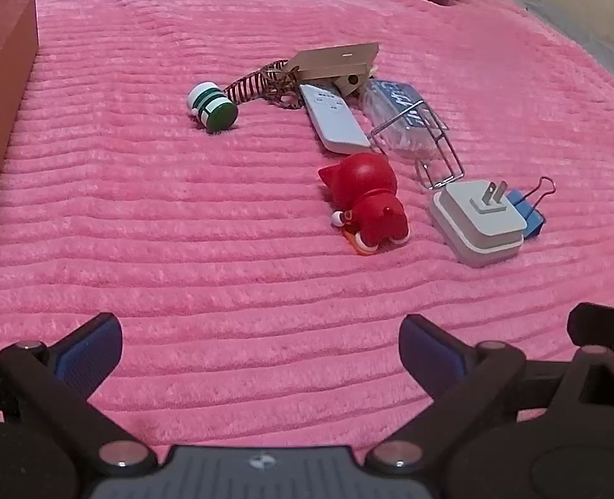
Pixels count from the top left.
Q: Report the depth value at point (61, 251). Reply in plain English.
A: From where the picture was taken, point (61, 251) is about 0.243 m away.
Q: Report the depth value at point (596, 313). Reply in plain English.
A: From where the picture was taken, point (596, 313) is about 0.171 m away.
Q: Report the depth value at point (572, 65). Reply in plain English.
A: From where the picture was taken, point (572, 65) is about 0.741 m away.
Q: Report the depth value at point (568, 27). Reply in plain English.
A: From where the picture was taken, point (568, 27) is about 1.042 m away.
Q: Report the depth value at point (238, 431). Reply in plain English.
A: From where the picture was taken, point (238, 431) is about 0.206 m away.
